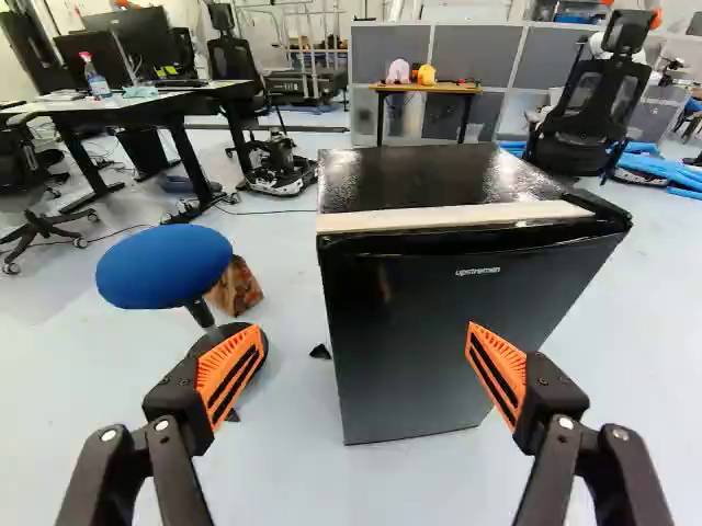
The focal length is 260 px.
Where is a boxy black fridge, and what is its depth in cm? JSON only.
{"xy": [422, 296], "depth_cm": 40.9}
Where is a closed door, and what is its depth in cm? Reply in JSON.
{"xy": [407, 362], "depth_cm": 53.3}
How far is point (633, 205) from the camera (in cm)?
212.6
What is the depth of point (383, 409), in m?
0.68
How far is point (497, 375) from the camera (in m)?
0.14
